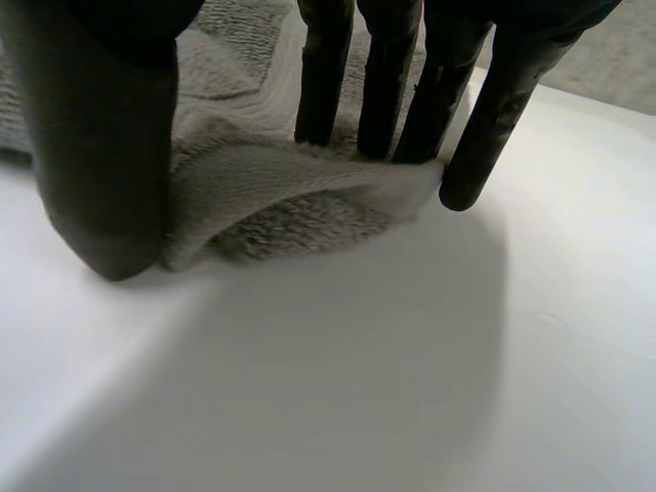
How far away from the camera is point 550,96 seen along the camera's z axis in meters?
0.514

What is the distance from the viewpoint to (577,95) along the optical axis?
1.793ft

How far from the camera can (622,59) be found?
514 millimetres

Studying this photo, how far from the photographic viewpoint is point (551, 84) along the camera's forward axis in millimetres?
550

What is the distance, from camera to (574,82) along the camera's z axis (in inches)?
21.34
